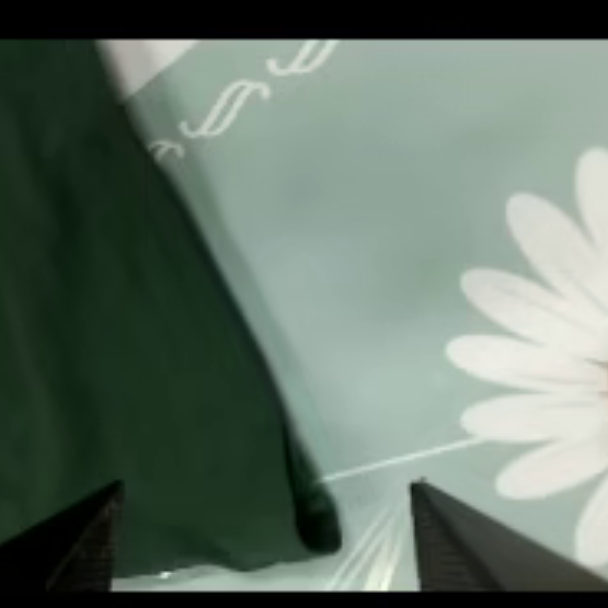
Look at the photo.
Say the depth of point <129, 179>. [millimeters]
245 mm, roughly.
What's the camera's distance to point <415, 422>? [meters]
It's about 0.233 m away.
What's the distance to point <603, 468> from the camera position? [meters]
Its depth is about 0.212 m.
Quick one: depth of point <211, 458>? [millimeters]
The depth is 270 mm.
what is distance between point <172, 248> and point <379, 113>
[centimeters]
Approximately 8.3 cm.
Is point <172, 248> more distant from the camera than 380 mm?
No
